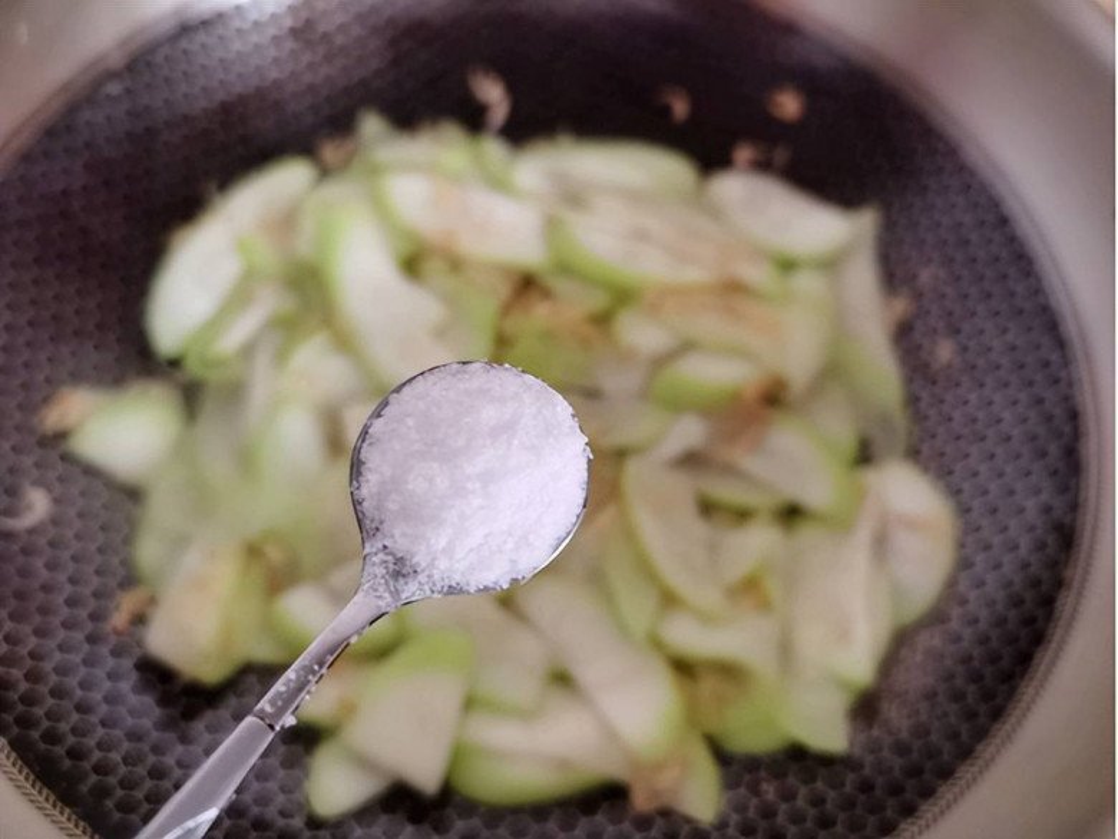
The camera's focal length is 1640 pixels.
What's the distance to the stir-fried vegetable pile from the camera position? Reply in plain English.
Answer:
The camera is separated from the stir-fried vegetable pile by 0.403 meters.
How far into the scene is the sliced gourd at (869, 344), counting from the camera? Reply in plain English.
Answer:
Relative to the camera, the sliced gourd at (869, 344) sits at a depth of 0.414 meters.
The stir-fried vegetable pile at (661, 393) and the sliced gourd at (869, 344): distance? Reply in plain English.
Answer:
The stir-fried vegetable pile at (661, 393) and the sliced gourd at (869, 344) are 0.056 meters apart.
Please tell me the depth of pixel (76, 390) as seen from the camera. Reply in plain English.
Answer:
Relative to the camera, pixel (76, 390) sits at a depth of 0.398 meters.
